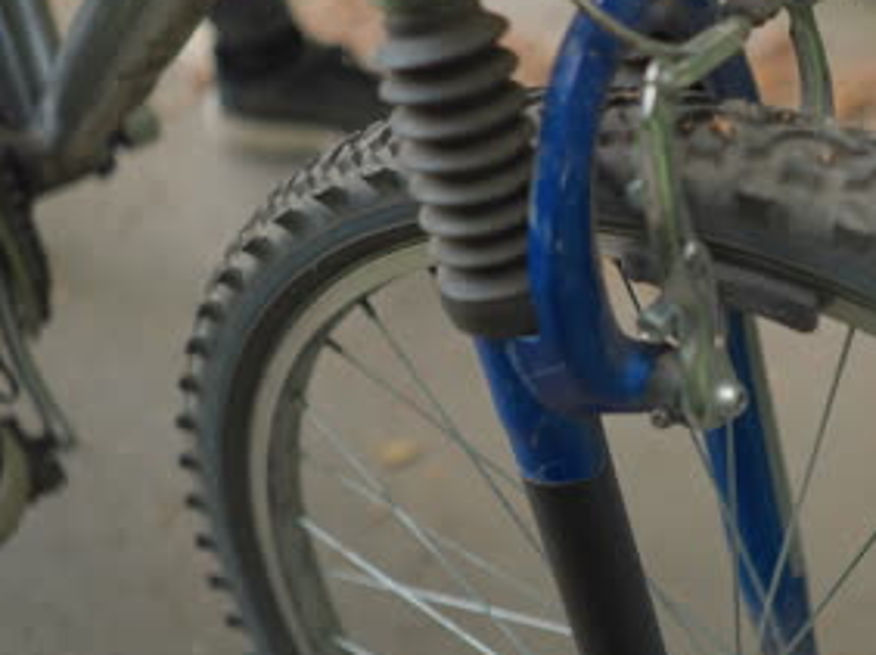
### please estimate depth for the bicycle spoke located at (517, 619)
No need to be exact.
Approx. 112 centimeters

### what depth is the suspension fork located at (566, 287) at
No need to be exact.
Approx. 82 centimeters

